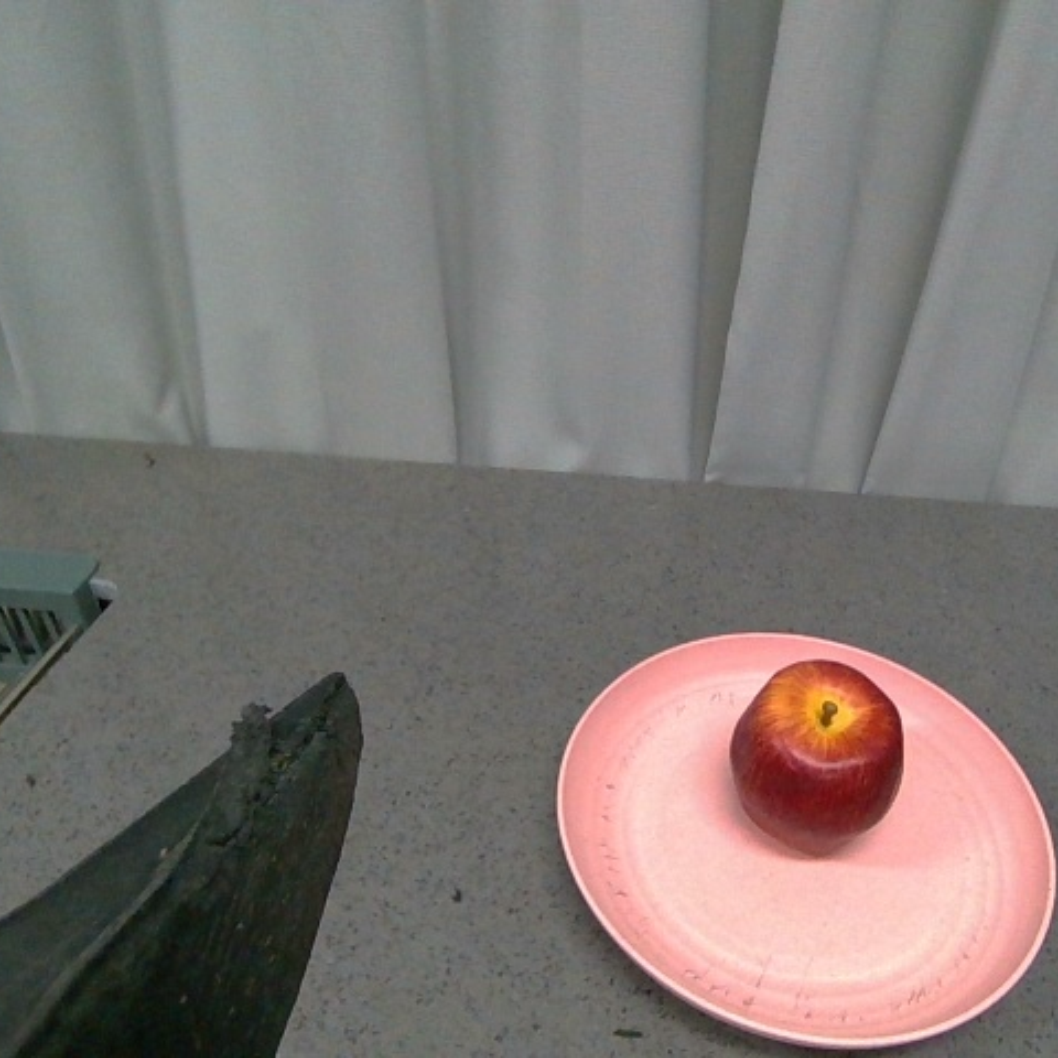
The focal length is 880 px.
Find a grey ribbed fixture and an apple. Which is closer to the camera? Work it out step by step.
Grey ribbed fixture: at (12, 607), depth ≈ 57.2 cm
Apple: at (818, 752), depth ≈ 37.9 cm
Comparison: 37.9 < 57.2
Closer to the camera: apple
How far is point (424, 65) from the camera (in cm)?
56.9
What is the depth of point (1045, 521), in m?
0.70
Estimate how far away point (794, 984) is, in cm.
36.1
